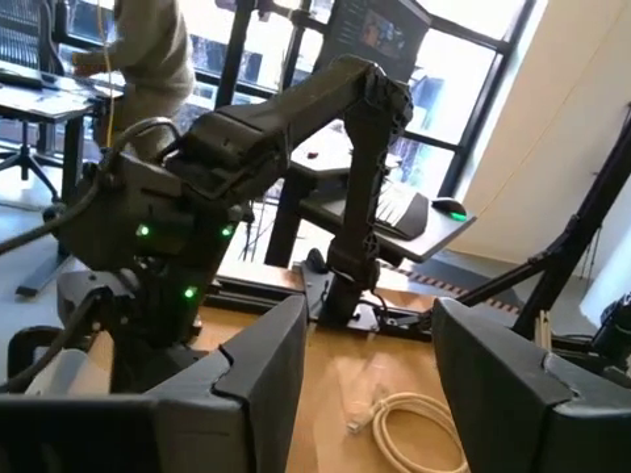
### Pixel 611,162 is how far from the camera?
Somewhere near 26.0 inches.

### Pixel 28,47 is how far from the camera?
Somewhere near 114.2 inches.

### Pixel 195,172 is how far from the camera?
Somewhere near 13.4 inches.

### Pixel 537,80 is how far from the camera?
Somewhere near 117.9 inches.

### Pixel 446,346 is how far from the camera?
Somewhere near 3.7 inches.

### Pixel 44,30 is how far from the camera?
Somewhere near 112.5 inches.

